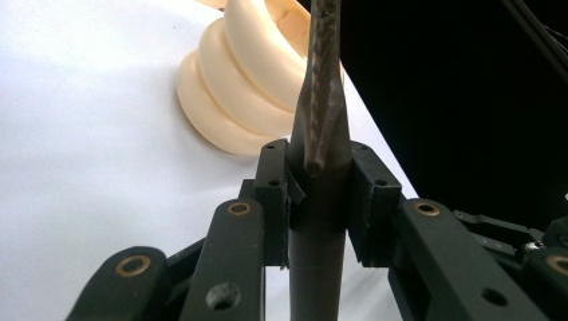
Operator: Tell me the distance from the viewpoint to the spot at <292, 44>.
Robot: Roughly 252 mm
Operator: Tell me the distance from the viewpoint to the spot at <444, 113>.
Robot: Roughly 1050 mm
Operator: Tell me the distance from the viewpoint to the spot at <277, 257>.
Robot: Roughly 82 mm
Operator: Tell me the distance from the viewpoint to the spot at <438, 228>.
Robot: Roughly 65 mm
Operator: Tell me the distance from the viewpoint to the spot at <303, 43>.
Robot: Roughly 249 mm
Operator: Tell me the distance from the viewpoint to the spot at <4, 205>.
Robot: Roughly 128 mm
